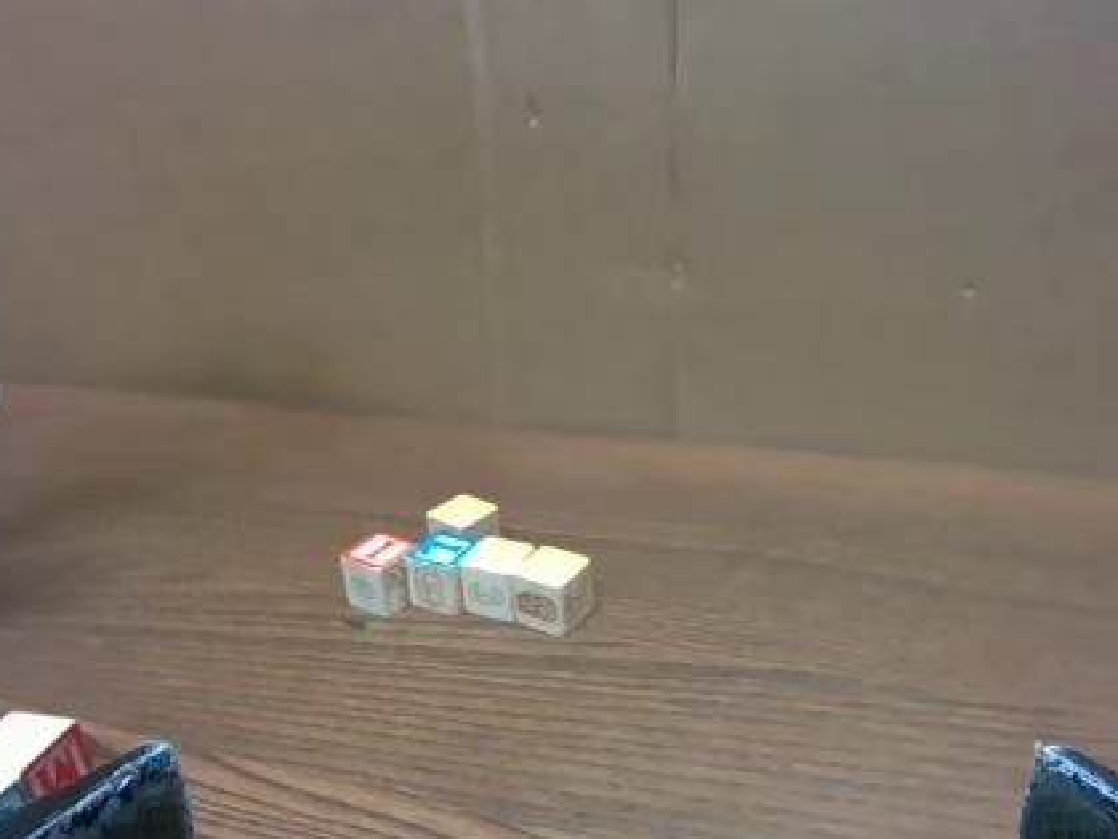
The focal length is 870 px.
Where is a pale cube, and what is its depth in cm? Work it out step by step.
Location: (549, 581)
Opposite edges: (553, 547), (553, 635)
Size in pixels = 635 − 547 = 88 px
True size ≈ 4.4 cm
Depth = focal length × true size / size in pixels = 870 × 4.4 / 88 = 43.5 cm
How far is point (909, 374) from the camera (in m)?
0.576
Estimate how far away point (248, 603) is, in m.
0.469
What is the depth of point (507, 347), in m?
0.664
